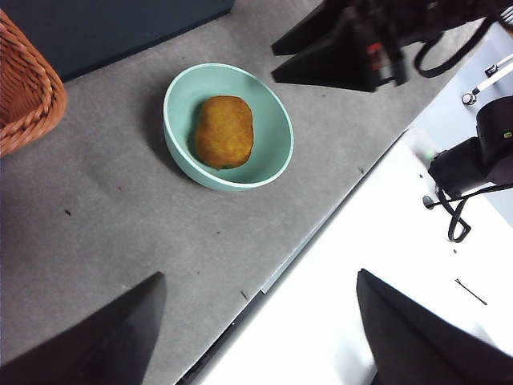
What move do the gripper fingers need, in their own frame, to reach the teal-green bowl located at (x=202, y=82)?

2.2 inches left / 1.9 inches up / 9.7 inches forward

